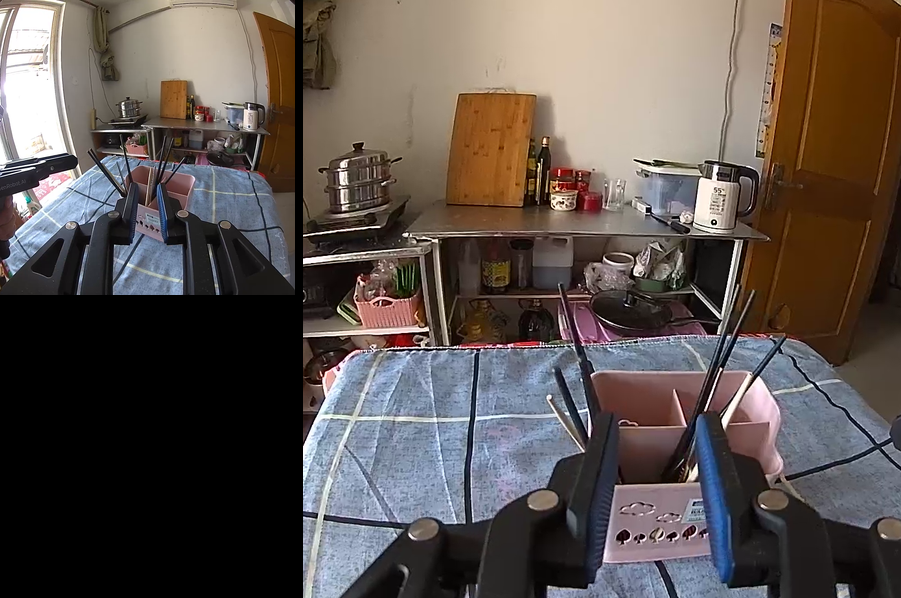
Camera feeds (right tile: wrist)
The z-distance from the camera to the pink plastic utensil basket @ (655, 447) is 0.29 meters.
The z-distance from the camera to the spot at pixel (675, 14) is 1.34 meters.
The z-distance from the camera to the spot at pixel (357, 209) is 1.10 meters.
